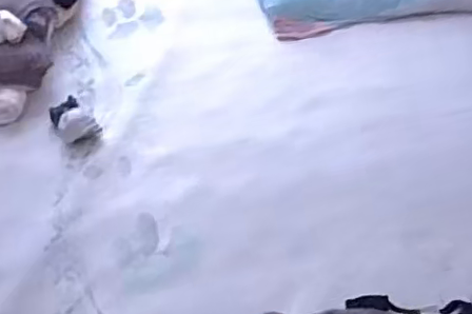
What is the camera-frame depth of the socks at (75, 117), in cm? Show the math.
Opposite edges: (67, 96), (94, 137)
Physical size across the view ≈ 10.6 cm
Size in the image = √((94 − 67)² + (137 − 96)²) = 49 px
Focal length ≈ 590 px
Depth = focal length × physical size / size in the image = 590 × 10.6 / 49 = 127.6 cm
